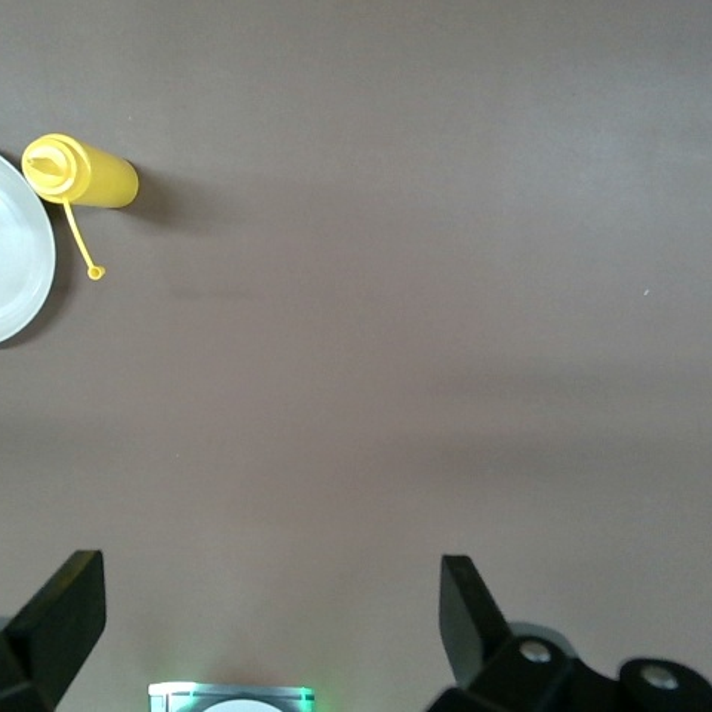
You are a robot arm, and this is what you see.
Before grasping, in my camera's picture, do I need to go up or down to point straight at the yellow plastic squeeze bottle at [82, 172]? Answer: up
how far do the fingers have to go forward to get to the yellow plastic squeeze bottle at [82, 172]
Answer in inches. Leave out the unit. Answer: 10.7
